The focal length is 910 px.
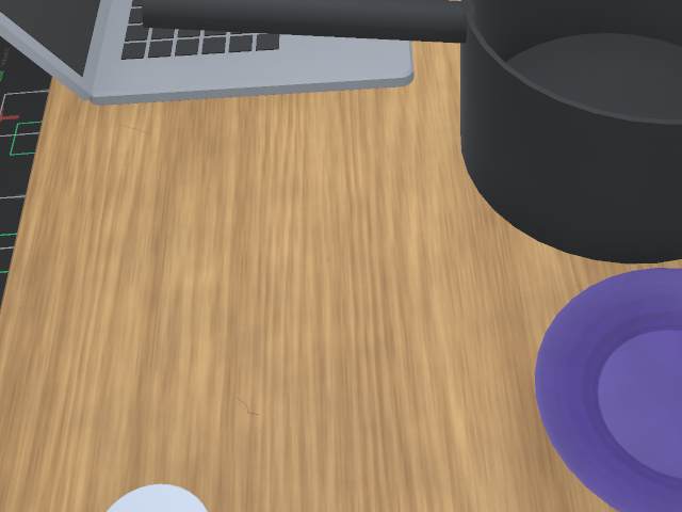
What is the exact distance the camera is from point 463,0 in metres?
0.48

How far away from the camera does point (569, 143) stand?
1.486 ft

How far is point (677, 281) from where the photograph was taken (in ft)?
1.61

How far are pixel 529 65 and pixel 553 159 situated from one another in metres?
0.16

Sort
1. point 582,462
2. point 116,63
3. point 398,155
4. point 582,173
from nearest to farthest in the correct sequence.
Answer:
point 582,462 < point 582,173 < point 398,155 < point 116,63

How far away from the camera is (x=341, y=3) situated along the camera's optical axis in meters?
0.47

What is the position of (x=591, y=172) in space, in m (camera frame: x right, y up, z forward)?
(0.127, 0.042, 0.461)

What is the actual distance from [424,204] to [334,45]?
5.77 inches

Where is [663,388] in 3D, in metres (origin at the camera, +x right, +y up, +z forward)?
(0.164, -0.068, 0.464)

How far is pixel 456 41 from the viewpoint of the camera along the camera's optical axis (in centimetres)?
48.8

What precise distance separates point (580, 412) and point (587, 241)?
10.3cm

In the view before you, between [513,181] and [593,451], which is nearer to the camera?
[593,451]

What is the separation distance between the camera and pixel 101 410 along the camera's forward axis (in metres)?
0.49

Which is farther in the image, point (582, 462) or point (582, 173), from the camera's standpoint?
point (582, 173)

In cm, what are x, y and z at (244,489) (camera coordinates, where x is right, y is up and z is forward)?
(-4.8, -11.7, 45.7)

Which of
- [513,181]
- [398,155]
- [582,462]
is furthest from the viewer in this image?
[398,155]

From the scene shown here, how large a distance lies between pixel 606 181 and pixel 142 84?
0.32 m

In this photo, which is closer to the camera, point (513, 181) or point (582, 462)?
point (582, 462)

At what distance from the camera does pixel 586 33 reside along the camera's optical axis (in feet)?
2.04

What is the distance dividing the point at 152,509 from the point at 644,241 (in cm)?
29.2

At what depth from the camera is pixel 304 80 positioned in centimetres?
61.1

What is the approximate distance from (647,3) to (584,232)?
0.19 meters

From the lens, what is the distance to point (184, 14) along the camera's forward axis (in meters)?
0.46
